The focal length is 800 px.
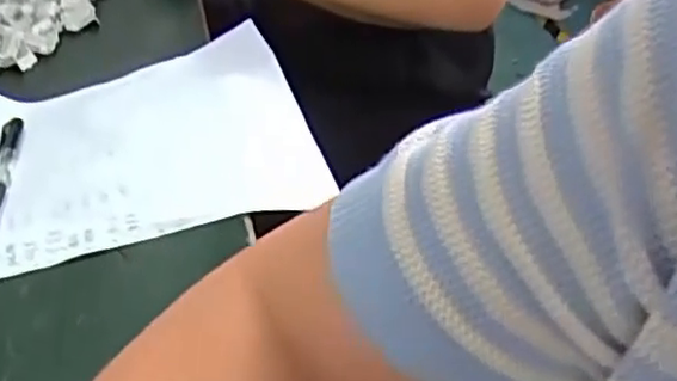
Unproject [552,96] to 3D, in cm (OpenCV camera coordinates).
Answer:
(6.1, -2.7, 23.7)

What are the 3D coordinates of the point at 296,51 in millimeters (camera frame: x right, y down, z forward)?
(-48, -156, 900)

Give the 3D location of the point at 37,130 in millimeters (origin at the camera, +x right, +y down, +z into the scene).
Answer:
(-240, -48, 622)

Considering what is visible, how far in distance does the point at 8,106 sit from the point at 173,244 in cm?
23.4

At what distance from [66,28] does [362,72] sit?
1.129 ft

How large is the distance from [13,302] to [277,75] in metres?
0.285

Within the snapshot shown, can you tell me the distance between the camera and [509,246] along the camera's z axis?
23.0 cm

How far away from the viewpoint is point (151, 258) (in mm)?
505

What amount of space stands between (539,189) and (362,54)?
27.70 inches

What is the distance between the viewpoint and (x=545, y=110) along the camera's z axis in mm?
235

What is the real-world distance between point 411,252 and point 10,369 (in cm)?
28.6

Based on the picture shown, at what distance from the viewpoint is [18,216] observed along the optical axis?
0.539m

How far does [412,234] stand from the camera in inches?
9.89

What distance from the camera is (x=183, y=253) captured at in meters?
0.510

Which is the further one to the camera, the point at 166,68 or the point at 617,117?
the point at 166,68

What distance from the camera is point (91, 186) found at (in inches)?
21.73

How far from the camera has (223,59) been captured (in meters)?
0.671

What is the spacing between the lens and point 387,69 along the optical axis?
947 mm

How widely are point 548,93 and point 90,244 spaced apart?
35.9 cm
